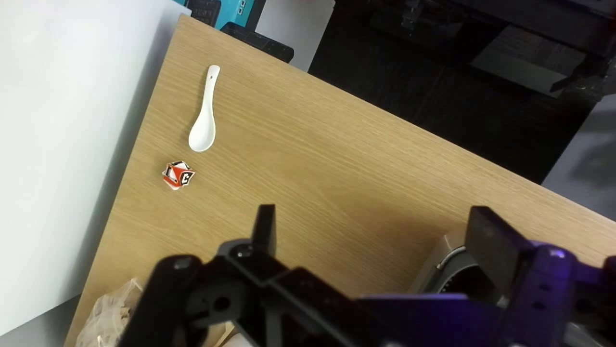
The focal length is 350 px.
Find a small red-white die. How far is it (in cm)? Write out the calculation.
Position in the image: (178, 175)
Endpoints: (168, 164), (186, 184)
Size in pixels = √((186 - 168)² + (184 - 164)²) = 27 px
Physical size ≈ 4.5 cm
Distance = focal length · physical size / size in pixels = 350 · 4.5 / 27 = 58.3 cm
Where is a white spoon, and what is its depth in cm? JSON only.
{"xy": [205, 120], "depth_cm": 57.0}
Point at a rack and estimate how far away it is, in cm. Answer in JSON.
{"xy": [454, 263], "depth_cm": 37.2}
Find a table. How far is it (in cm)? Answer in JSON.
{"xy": [337, 158], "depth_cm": 53.5}
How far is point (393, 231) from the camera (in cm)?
52.5
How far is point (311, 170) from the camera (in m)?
0.547
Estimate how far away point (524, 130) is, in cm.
113.5
